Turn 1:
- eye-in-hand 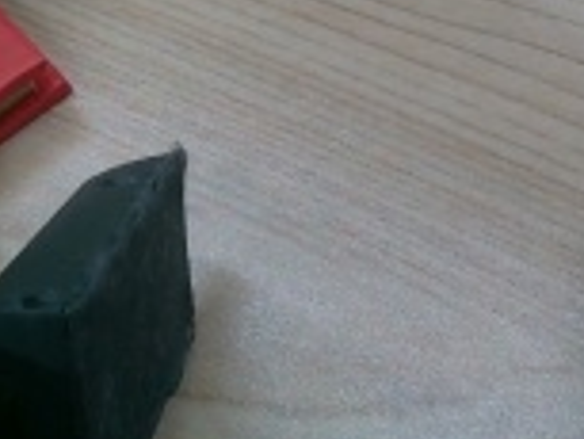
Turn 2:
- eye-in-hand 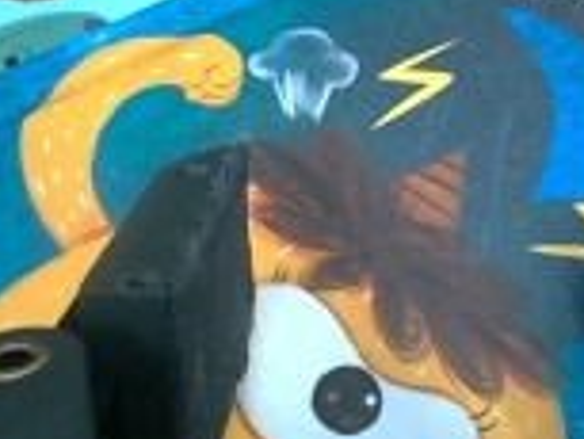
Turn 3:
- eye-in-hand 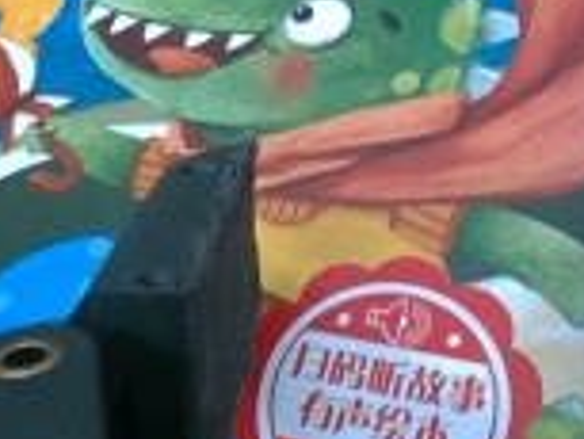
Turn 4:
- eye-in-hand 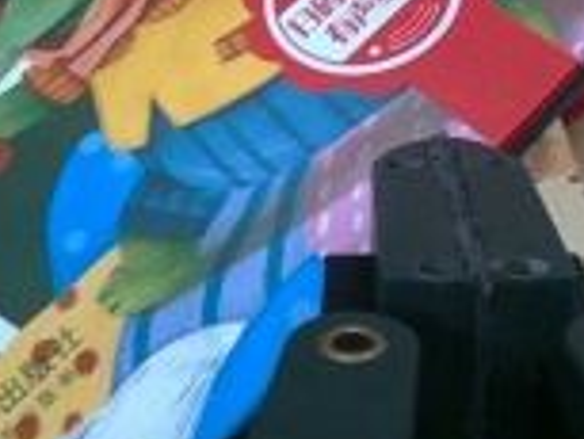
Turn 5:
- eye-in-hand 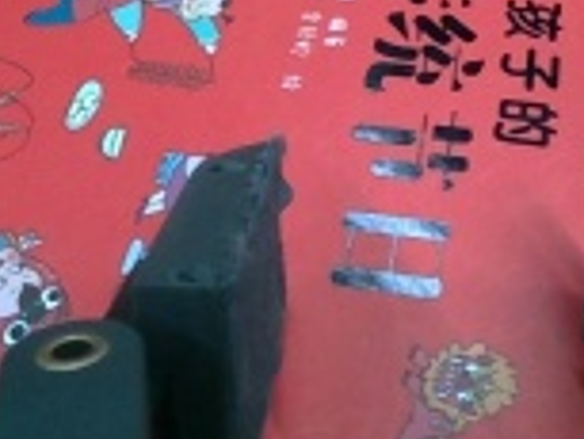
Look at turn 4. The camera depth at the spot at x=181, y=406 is 3.6 inches.
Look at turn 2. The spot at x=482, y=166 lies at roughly 4.6 inches from the camera.
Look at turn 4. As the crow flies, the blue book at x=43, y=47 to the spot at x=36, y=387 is 2.1 inches.
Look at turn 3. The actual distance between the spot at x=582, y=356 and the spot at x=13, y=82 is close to 4.0 inches.
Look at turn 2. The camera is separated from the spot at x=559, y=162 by 4.6 inches.
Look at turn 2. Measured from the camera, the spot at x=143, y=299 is 2.7 inches away.
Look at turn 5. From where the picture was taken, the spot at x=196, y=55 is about 5.5 inches away.
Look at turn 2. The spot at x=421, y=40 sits 5.1 inches from the camera.
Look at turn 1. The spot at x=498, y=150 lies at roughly 4.5 inches from the camera.
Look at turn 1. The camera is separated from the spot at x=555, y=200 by 4.4 inches.
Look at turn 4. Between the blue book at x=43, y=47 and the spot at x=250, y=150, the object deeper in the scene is the blue book at x=43, y=47.
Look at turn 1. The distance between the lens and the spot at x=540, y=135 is 4.5 inches.
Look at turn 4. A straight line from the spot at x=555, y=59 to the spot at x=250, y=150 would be 1.6 inches long.
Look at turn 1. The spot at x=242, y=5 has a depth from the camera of 5.2 inches.
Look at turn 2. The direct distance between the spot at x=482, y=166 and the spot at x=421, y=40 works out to 1.0 inches.
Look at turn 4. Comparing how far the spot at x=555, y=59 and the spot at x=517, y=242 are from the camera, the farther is the spot at x=555, y=59.
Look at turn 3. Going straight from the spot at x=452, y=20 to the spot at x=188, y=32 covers 1.7 inches.
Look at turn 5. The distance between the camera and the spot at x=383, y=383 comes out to 4.1 inches.
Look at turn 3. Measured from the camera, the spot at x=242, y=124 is 5.0 inches away.
